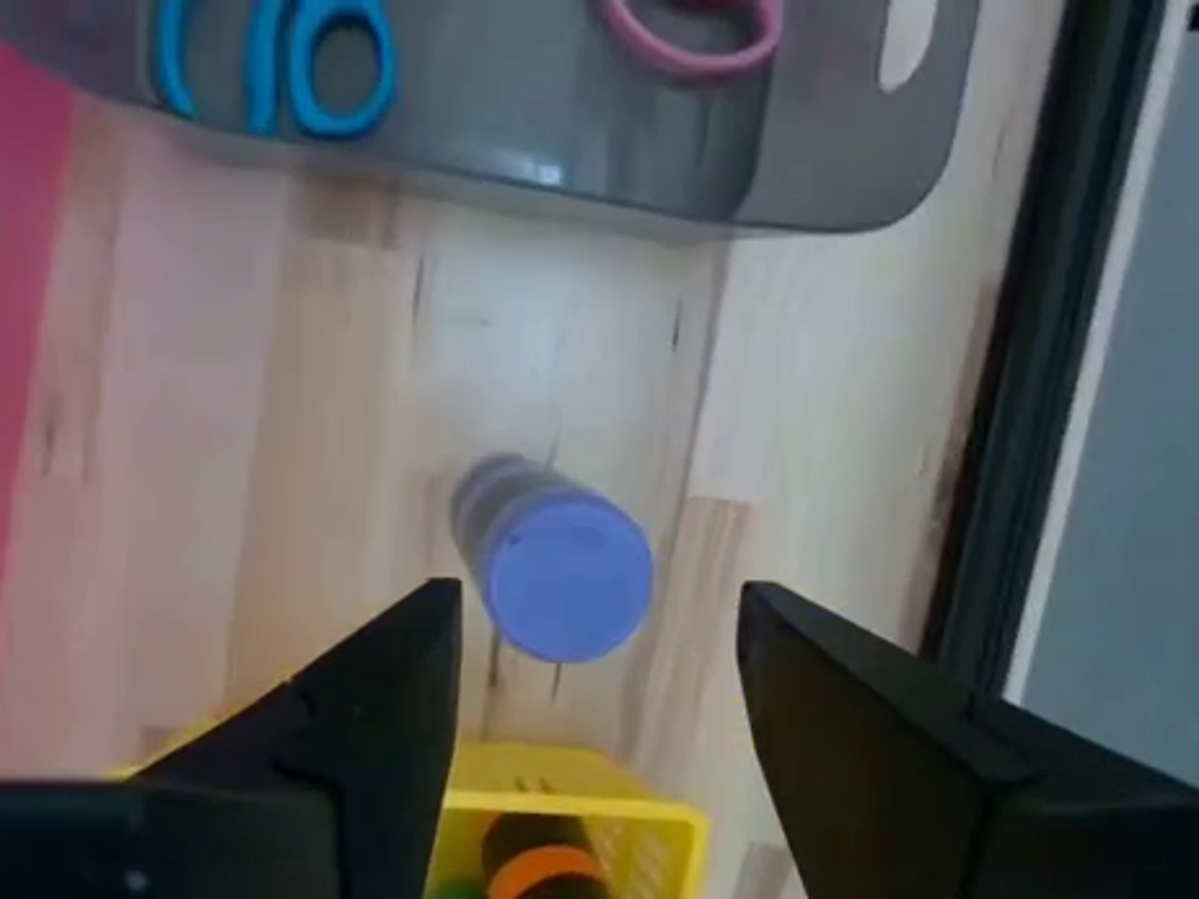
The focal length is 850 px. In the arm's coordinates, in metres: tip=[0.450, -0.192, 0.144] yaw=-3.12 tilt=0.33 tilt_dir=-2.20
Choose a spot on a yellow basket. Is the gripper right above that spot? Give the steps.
Yellow basket: pixel (508, 778)
Where the gripper would land: (527, 545)
Offset right in the picture ≈ 0.008 m (measured in the arm's xy plane; from this camera angle, the point appears left of the landing spot)
Offset up in the picture ≈ -0.077 m
Picture right, in the arm's axes = (cos(yaw), sin(yaw)) = (cos(-3.12), sin(-3.12)) = (-1.000, -0.022)
Picture up, in the arm's axes = (-sin(yaw), cos(yaw)) = (0.022, -1.000)
Move = offset right × picture right + offset up × picture up = 0.008 × (-1.000, -0.022) + (-0.077) × (0.022, -1.000) = (-0.010, 0.077) m
New position = tip + move = (0.450, -0.192) + (-0.010, 0.077) = (0.440, -0.115) m
Distance to move = √((-0.010)² + 0.077²) = 0.078 m
Lined up (within 0.02 m)? 0.078 ≥ 0.02, so no
